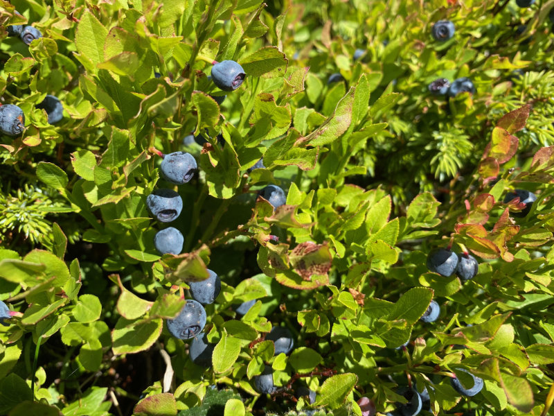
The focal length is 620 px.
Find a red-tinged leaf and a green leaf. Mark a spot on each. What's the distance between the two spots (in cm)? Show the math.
Red-tinged leaf: at (300, 281), depth ~ 13.0 cm
Green leaf: at (334, 123), depth ~ 13.7 cm
Gap across the image ~ 3.5 cm
Depth gap = 13.7 - 13.0 = 0.7 cm
Distance = sqrt(gap across the image**2 + depth gap**2) = sqrt(3.5**2 + 0.7**2) = 3.6 cm
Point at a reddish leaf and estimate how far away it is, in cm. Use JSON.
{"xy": [502, 145], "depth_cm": 15.6}
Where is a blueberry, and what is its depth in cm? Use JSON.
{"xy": [188, 321], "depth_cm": 13.3}
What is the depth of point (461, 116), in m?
0.189
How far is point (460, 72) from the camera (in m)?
0.193
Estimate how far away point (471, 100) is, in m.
0.184
